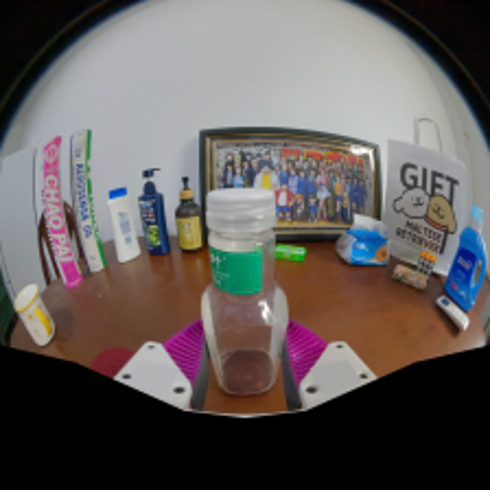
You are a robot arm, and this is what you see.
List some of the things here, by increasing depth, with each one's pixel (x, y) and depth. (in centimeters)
1. blue tissue pack: [366, 243]; 40.5 cm
2. dark blue pump bottle: [152, 204]; 44.1 cm
3. small green box: [285, 252]; 46.6 cm
4. framed group photo: [320, 182]; 53.3 cm

